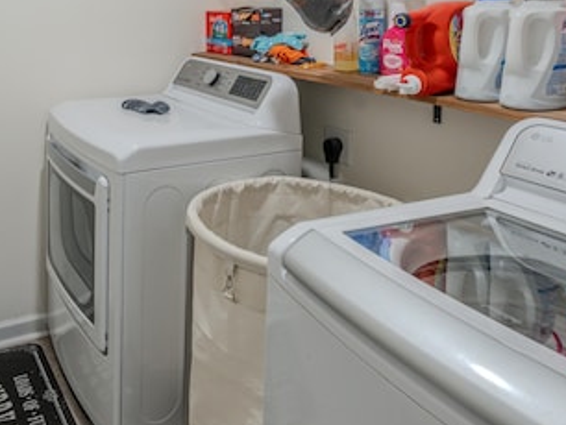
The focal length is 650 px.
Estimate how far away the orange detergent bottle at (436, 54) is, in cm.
153.3
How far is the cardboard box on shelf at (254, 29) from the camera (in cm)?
236.9
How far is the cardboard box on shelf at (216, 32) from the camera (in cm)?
252.3
